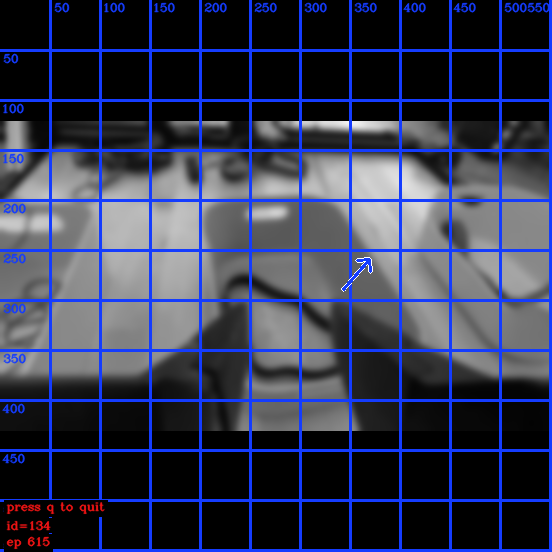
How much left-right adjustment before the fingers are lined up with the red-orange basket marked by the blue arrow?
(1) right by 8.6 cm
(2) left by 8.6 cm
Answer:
1
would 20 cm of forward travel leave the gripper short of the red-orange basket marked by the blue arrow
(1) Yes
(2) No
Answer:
2
